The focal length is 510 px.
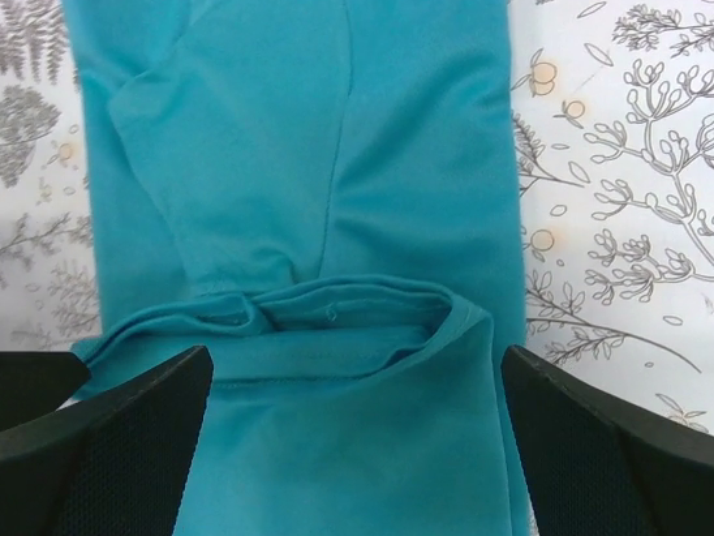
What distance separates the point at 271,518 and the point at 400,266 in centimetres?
12.4

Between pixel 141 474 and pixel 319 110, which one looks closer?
pixel 141 474

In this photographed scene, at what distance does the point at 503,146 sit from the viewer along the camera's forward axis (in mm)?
212

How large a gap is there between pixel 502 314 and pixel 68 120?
26.1 cm

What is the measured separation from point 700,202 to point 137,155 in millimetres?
253

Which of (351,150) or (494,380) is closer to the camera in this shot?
(494,380)

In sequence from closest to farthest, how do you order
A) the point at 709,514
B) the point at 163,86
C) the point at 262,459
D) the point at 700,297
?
the point at 709,514, the point at 700,297, the point at 262,459, the point at 163,86

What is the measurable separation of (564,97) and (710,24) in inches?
2.22

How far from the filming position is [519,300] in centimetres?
20.8

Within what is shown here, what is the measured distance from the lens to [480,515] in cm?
19.9

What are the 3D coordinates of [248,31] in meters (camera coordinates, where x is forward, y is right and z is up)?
(0.251, -0.053, 0.114)

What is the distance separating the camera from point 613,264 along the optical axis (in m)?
0.205

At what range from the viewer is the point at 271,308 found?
214mm

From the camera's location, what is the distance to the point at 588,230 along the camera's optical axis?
208mm

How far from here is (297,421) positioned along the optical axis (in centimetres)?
21.1

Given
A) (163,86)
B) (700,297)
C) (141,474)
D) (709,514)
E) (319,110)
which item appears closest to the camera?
(709,514)

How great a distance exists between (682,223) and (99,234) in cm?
27.8

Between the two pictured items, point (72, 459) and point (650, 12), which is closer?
point (72, 459)

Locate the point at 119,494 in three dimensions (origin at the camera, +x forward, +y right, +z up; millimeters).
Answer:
(92, -44, -42)

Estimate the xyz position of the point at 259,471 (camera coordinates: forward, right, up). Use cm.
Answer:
(21.9, -4.2, -8.9)

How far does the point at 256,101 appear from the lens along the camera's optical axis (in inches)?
9.80

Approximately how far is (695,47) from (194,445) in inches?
8.91

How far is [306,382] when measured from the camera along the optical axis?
208mm
